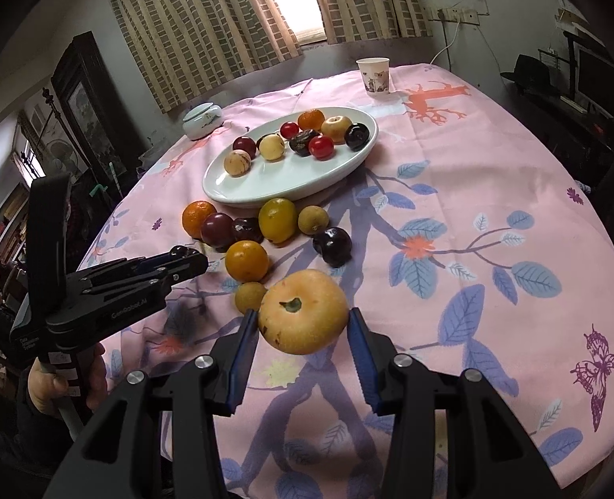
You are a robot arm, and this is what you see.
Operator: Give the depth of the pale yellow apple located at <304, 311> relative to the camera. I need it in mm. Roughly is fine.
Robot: 110
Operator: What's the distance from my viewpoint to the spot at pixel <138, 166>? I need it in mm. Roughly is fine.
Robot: 1424
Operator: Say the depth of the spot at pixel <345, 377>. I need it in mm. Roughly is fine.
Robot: 138
